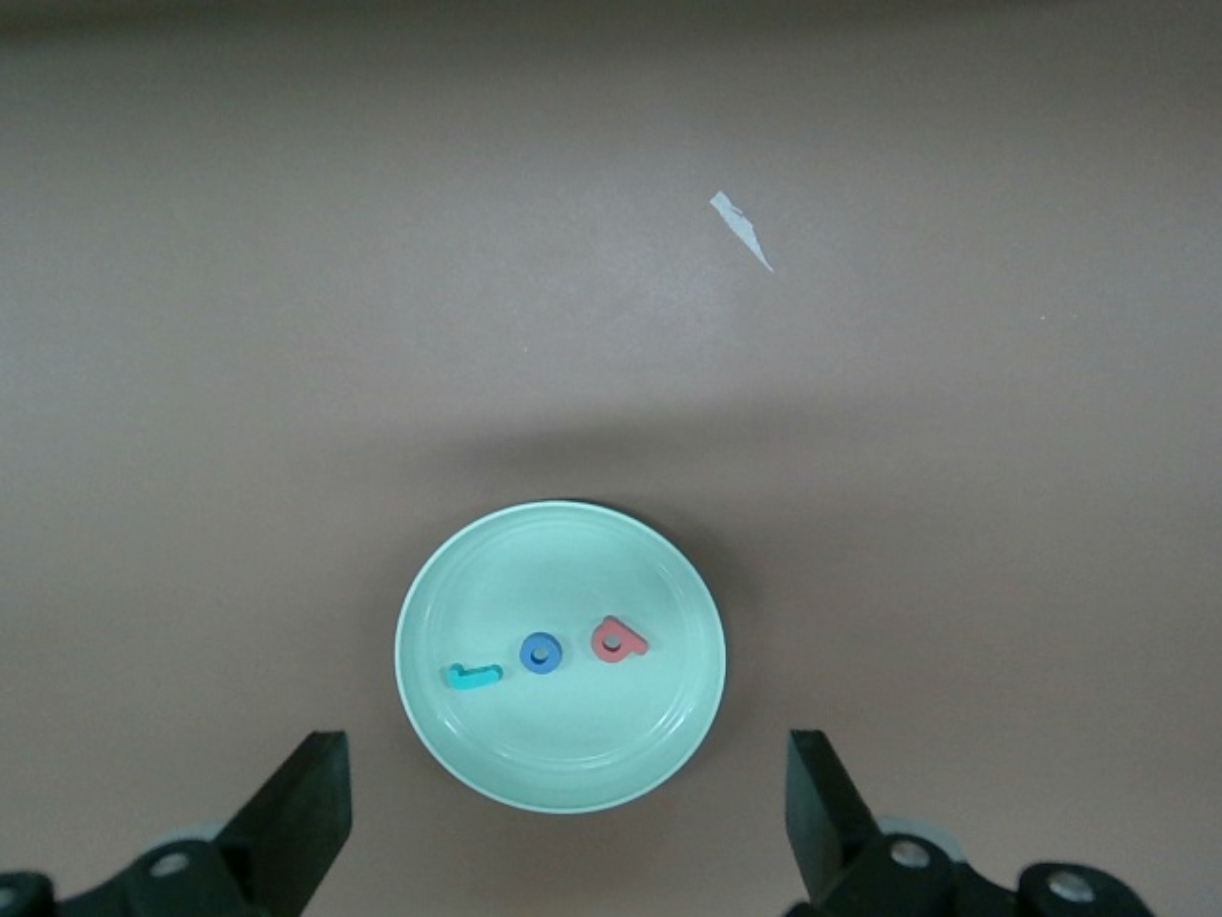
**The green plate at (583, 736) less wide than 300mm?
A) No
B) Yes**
B

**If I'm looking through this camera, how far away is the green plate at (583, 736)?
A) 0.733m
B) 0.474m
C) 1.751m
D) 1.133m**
B

